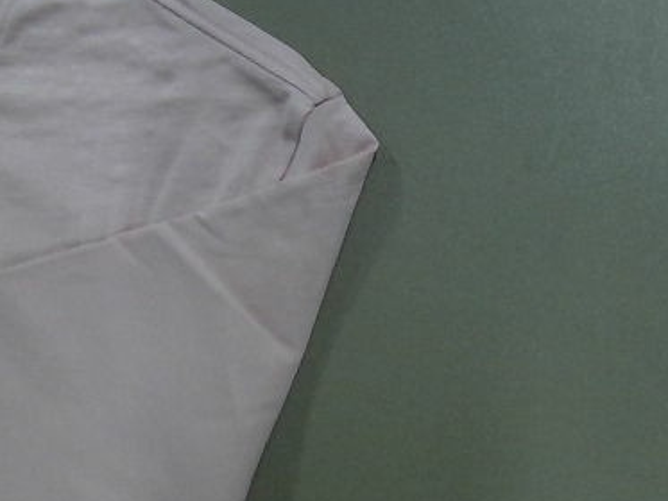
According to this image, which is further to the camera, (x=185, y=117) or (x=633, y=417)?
(x=185, y=117)

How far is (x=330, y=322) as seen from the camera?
284mm

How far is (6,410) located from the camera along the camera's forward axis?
0.978 feet

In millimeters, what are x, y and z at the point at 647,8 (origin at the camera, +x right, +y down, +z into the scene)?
(109, -84, 278)

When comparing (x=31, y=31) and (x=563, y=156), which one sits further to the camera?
(x=31, y=31)

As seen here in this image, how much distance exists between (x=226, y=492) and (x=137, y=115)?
0.136 metres

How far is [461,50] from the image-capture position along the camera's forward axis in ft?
0.946

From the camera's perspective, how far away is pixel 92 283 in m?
0.299

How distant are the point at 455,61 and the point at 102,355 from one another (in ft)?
0.522

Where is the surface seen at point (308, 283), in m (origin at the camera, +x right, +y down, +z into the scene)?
(-0.008, 0.011, 0.285)

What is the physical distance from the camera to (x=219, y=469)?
27.9 cm

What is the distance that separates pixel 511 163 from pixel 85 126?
6.02 inches

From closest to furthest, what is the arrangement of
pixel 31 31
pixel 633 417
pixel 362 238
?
pixel 633 417 < pixel 362 238 < pixel 31 31

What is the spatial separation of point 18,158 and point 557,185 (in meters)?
0.192

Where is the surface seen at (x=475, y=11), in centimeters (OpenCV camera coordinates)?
(5.0, -8.5, 28.9)

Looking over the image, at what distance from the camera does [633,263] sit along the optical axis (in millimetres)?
268

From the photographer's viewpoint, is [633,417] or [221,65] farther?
[221,65]

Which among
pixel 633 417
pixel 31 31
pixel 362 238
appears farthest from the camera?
pixel 31 31

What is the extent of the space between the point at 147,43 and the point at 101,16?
21 millimetres

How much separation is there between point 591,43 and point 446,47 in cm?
5.0

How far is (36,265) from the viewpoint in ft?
0.997

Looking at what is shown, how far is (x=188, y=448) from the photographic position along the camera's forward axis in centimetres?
28.3

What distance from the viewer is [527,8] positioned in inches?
11.26
